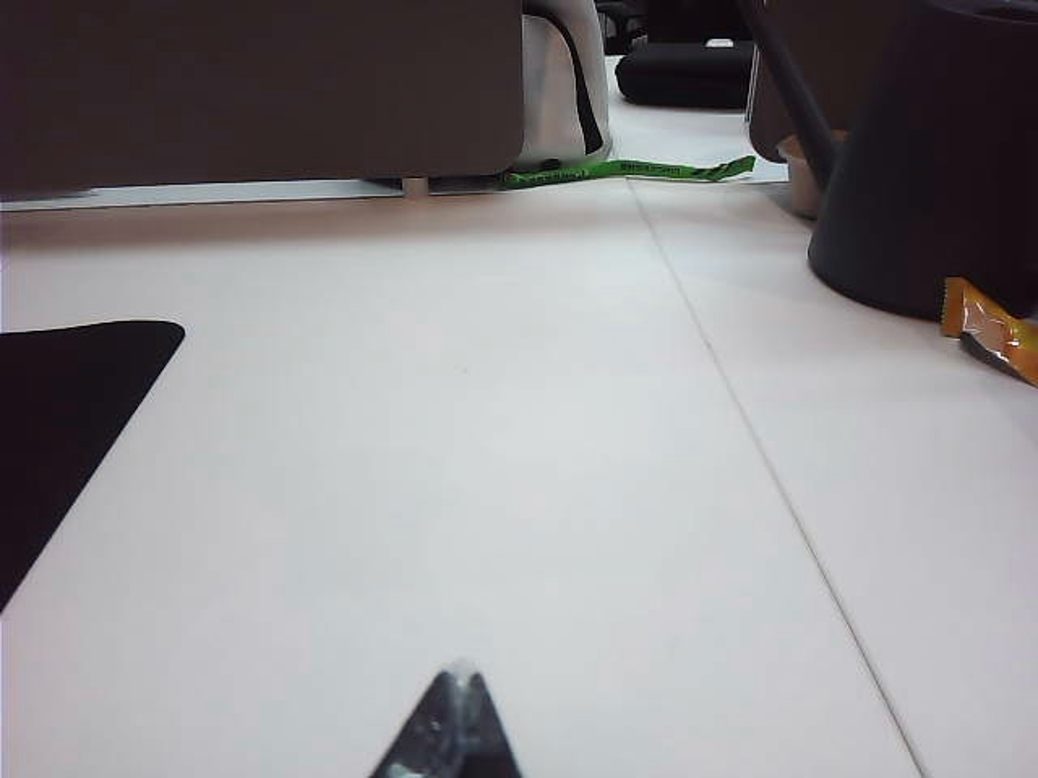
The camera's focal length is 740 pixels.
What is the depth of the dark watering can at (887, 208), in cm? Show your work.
True size ≈ 15.8 cm
Edges: (887, 49), (887, 310)
Size in the image = 310 − 49 = 261 px
Distance from the camera = focal length × true size ÷ size in the image = 740 × 15.8 ÷ 261 = 44.8 cm
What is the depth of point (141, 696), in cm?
25.1
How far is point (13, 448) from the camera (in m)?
0.368
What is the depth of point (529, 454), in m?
0.357
